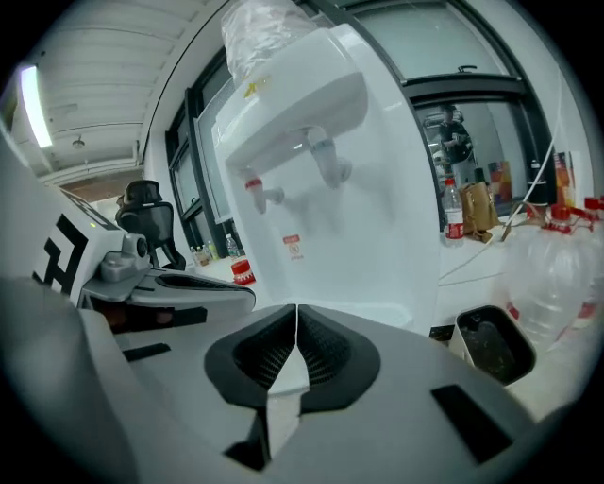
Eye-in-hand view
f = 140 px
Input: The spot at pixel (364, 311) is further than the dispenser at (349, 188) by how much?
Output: 26 millimeters
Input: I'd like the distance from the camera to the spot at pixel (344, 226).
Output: 183 millimeters
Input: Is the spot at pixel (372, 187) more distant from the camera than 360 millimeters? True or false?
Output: false
